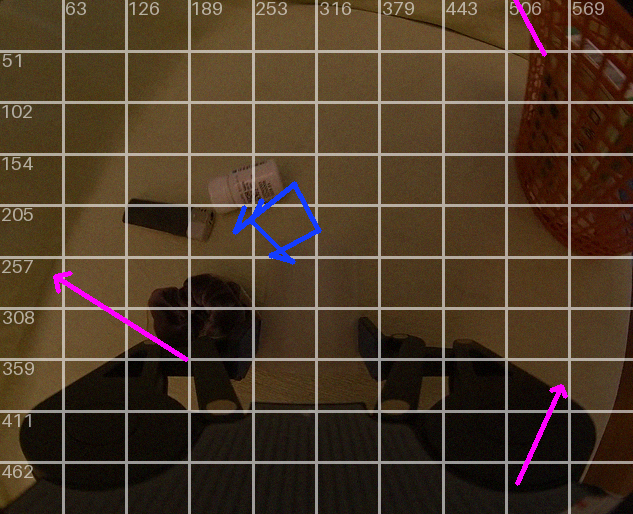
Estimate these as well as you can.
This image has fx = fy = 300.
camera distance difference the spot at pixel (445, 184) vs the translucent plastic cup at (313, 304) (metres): 0.029
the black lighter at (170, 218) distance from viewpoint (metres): 0.174
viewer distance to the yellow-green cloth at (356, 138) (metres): 0.190
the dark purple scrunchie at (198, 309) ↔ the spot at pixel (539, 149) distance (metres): 0.216
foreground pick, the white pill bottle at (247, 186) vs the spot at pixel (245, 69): white pill bottle at (247, 186)
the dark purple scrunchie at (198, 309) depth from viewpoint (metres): 0.142
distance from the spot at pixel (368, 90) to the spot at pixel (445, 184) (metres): 0.100
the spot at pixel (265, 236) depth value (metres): 0.172
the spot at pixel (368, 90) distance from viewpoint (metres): 0.207
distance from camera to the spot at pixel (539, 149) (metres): 0.135
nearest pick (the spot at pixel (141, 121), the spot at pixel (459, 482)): spot at pixel (459, 482)
